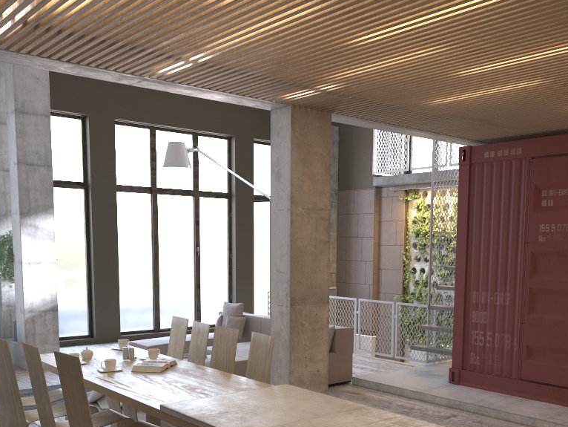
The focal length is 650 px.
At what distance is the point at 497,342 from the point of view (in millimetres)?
7899

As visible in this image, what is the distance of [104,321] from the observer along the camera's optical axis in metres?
12.6

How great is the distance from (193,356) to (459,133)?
13.5 feet

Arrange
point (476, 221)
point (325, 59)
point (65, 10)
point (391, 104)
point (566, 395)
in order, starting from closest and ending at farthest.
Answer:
1. point (65, 10)
2. point (325, 59)
3. point (391, 104)
4. point (566, 395)
5. point (476, 221)

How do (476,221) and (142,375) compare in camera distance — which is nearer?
(142,375)

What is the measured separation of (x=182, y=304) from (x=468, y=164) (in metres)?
7.58

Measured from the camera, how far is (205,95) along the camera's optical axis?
6.22 metres

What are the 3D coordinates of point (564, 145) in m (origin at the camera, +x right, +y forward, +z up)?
(3.16, 7.39, 0.76)

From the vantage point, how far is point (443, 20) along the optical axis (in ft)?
13.4

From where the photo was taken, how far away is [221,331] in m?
5.78

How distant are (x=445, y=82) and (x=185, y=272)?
371 inches

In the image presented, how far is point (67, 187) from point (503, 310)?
8.33m

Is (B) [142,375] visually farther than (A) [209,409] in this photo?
Yes

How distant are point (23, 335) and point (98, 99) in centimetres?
494

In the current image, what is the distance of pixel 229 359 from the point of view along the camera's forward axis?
18.4 ft

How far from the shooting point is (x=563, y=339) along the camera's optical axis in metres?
7.17

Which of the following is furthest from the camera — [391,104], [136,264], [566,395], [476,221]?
[136,264]

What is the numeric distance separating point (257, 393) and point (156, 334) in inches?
371

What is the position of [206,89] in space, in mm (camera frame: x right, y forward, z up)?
(-668, 5993, 1054)

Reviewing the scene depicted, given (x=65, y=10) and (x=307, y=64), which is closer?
(x=65, y=10)

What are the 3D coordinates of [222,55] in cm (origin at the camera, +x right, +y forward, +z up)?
(-44, 495, 111)

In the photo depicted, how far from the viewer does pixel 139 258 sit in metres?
13.4

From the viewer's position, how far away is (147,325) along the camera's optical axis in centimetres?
1340
